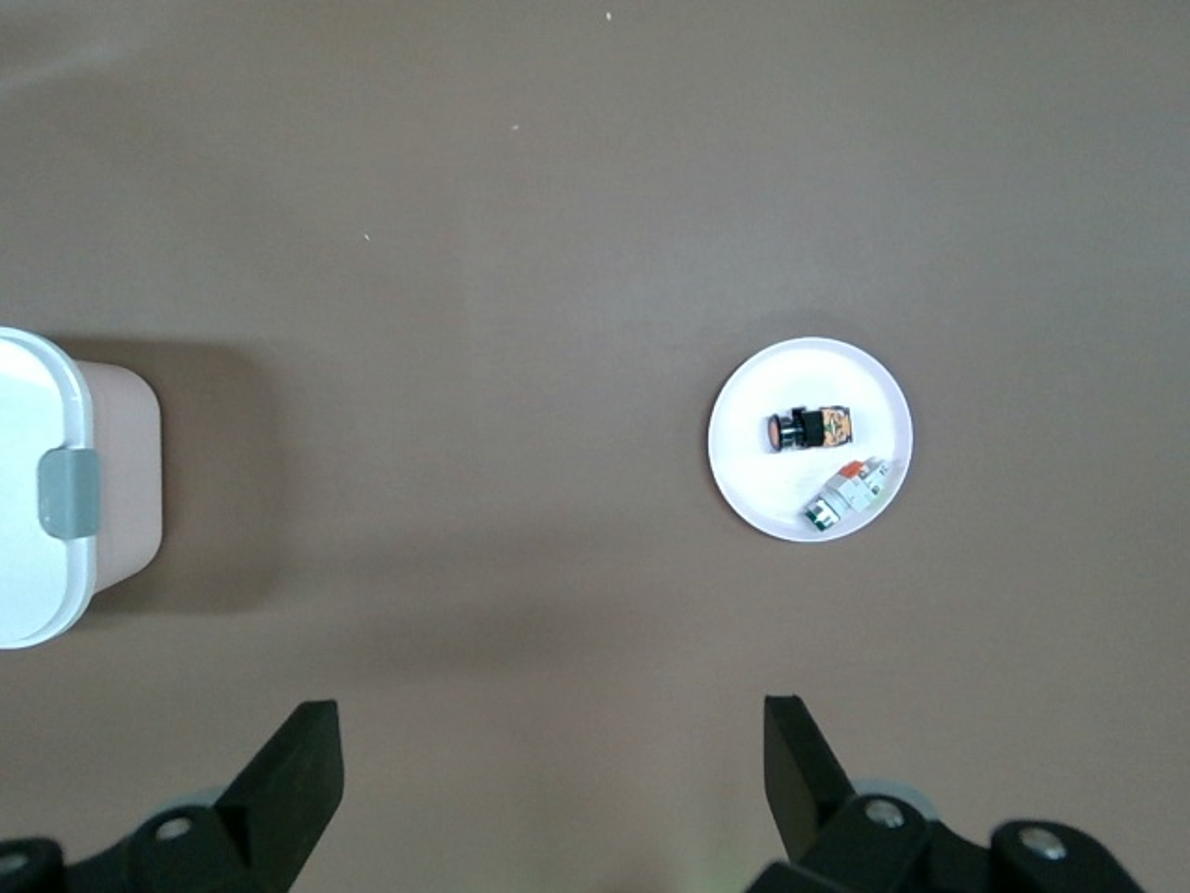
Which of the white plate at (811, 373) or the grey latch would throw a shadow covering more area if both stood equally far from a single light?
the white plate

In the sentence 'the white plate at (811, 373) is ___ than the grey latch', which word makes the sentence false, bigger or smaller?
smaller

